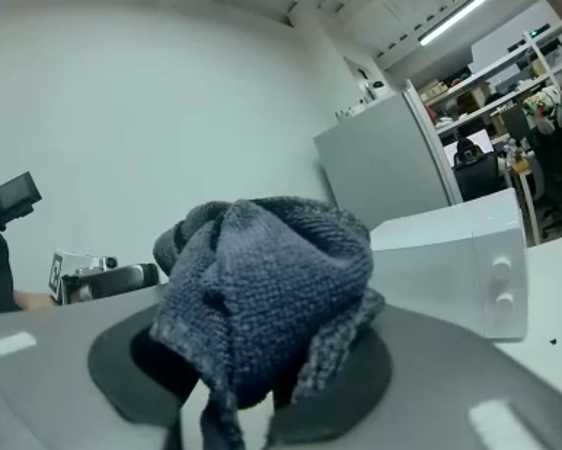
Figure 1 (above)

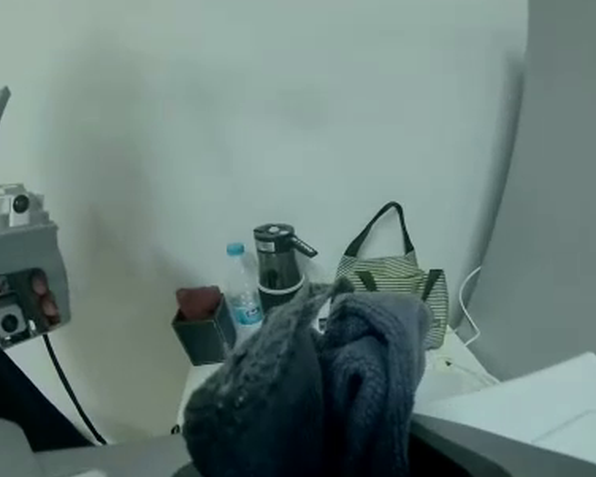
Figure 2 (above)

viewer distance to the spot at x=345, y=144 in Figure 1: 104.4 centimetres
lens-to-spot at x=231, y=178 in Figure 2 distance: 44.1 centimetres
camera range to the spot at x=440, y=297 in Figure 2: 38.2 centimetres
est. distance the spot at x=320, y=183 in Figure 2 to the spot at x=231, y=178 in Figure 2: 16.0 centimetres
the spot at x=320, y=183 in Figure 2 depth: 44.8 centimetres
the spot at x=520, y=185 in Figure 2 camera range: 32.2 centimetres
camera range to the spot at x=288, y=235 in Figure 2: 40.6 centimetres
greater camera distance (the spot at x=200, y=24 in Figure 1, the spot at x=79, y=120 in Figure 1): the spot at x=200, y=24 in Figure 1
